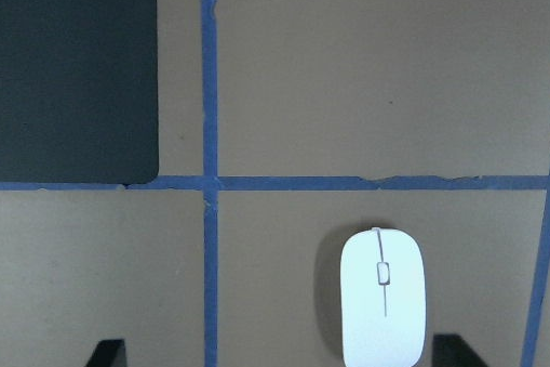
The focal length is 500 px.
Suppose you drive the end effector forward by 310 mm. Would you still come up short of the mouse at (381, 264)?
Nope.
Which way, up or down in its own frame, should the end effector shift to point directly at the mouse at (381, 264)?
Down.
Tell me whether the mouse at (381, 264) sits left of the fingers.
Nope.
